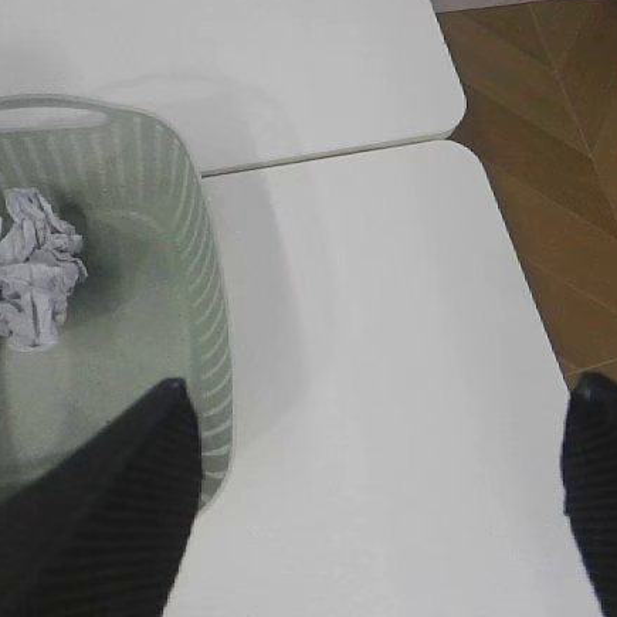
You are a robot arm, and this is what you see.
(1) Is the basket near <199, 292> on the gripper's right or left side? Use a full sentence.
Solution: The basket near <199, 292> is positioned to the gripper's left.
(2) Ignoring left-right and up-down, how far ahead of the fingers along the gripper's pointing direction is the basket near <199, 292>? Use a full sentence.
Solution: To be level with the basket near <199, 292>, the gripper must still advance 25.4cm.
